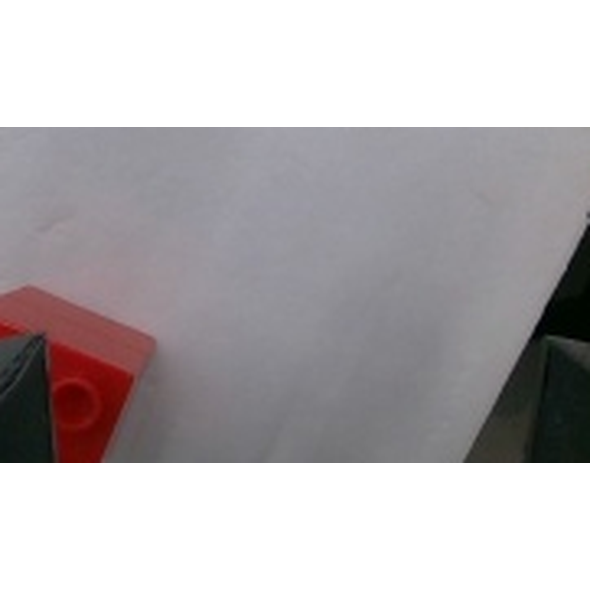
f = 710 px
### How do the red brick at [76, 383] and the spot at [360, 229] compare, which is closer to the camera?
The red brick at [76, 383] is in front.

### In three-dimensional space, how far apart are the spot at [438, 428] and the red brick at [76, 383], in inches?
Close to 3.4 inches.

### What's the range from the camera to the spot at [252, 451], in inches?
It's about 6.2 inches away.

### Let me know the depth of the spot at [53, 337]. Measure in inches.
Approximately 4.7 inches.

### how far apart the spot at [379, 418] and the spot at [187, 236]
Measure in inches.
Roughly 2.3 inches.

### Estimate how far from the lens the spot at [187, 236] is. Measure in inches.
It's about 6.0 inches away.

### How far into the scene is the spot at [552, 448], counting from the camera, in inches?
Estimated at 4.0 inches.

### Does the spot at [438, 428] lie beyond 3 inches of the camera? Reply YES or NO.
YES

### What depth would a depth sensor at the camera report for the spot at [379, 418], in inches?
6.2 inches.

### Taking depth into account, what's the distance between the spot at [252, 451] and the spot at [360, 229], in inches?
Looks like 2.1 inches.

